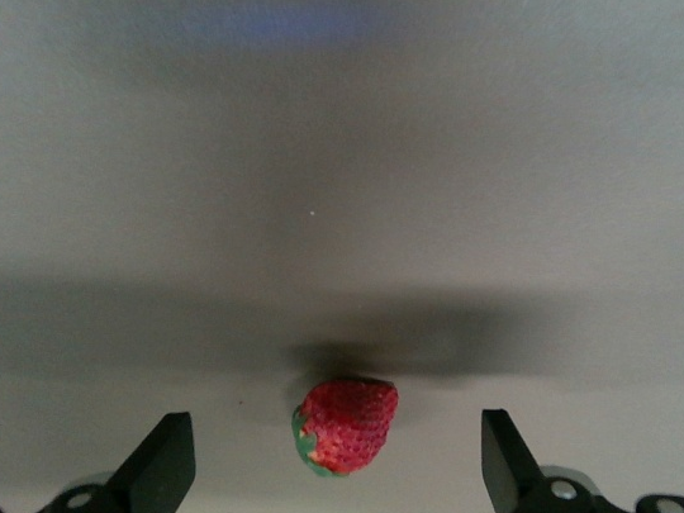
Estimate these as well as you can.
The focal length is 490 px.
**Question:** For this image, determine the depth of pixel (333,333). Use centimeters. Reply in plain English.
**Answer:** Pixel (333,333) sits about 17.4 centimeters away.

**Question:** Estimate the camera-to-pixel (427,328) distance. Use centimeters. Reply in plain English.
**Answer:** 16.9 centimeters or so.

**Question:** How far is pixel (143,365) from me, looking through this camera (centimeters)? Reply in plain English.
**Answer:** Depth: 19.0 centimeters.

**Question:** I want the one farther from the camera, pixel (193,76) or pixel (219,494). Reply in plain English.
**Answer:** The more distant is pixel (219,494).

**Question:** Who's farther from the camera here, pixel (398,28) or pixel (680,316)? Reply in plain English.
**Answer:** Pixel (680,316) is farther.

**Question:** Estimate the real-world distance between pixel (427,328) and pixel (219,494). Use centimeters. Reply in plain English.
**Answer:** roughly 13.6 centimeters

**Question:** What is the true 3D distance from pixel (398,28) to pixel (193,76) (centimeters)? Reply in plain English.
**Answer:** I get 5.4 centimeters.

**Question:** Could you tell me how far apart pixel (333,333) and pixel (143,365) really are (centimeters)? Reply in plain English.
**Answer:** It's about 7.5 centimeters.

